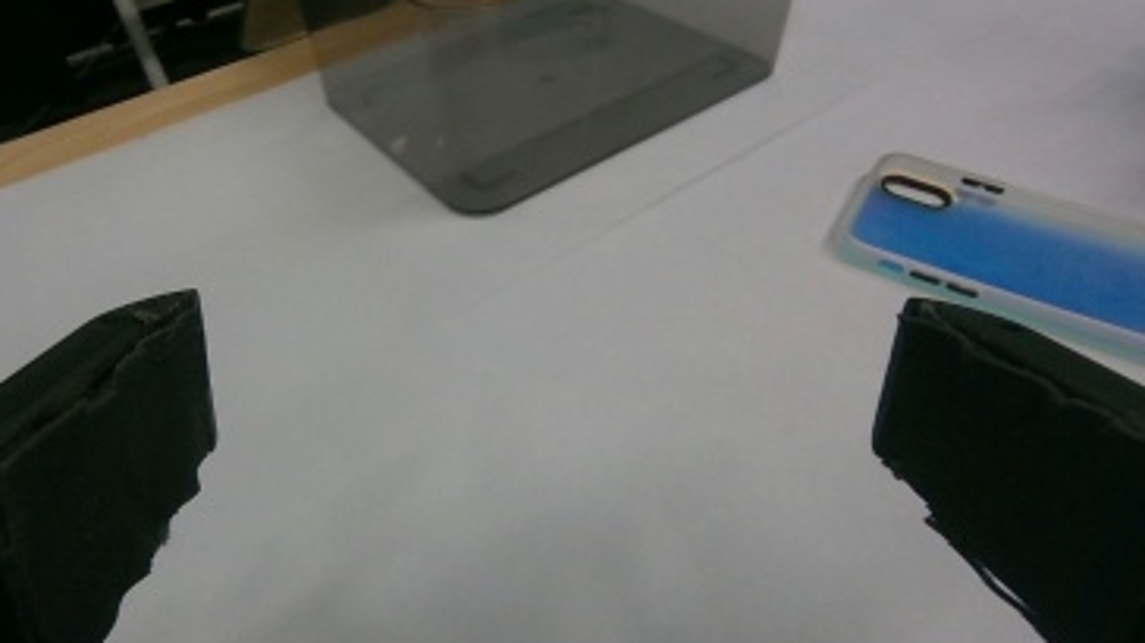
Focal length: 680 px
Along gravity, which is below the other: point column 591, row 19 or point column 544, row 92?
Point column 544, row 92
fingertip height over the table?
Approx. 11.7 cm
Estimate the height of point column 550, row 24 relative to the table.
Approx. 8.2 cm
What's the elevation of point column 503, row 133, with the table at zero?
Approx. 4.1 cm
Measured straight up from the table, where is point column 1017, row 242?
Approx. 0.0 cm
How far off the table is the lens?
Approx. 20.3 cm
